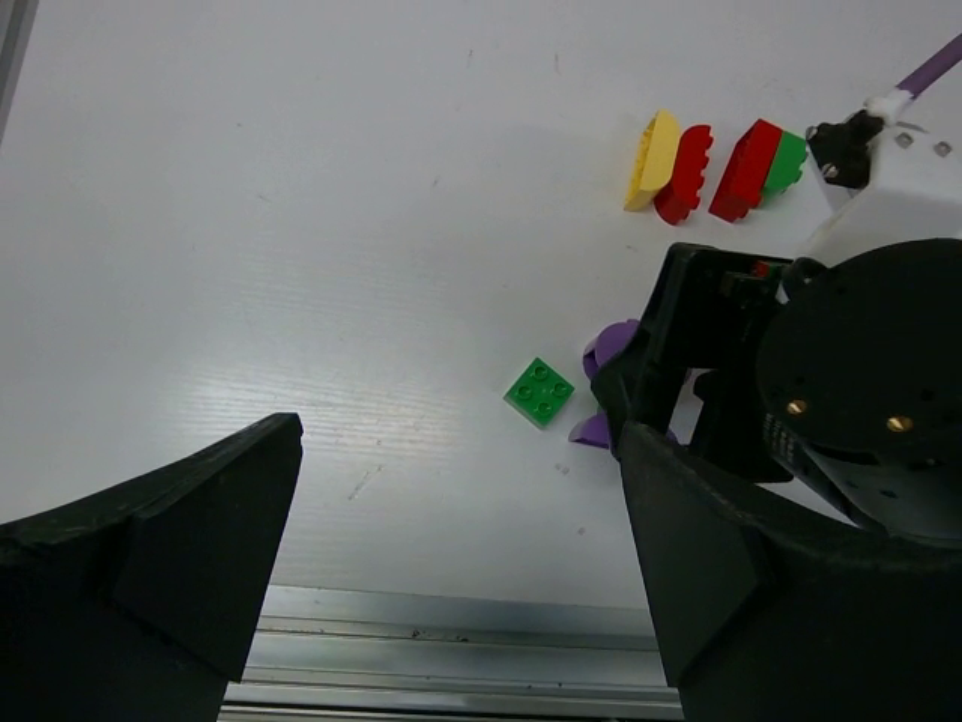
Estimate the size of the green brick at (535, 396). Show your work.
Physical size ≈ 3.4 cm
Edge pixels: (521, 414), (556, 373)
Size in pixels = √((556 - 521)² + (414 - 373)²) = 54 px
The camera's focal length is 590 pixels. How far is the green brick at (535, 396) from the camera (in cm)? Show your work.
Distance = focal length × physical size / size in pixels = 590 × 3.4 / 54 = 37.1 cm
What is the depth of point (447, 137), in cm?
41.7
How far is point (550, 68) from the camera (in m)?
0.43
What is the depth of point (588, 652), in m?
0.36
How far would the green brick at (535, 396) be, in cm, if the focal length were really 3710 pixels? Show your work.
Distance = focal length × physical size / size in pixels = 3710 × 3.4 / 54 = 233.6 cm
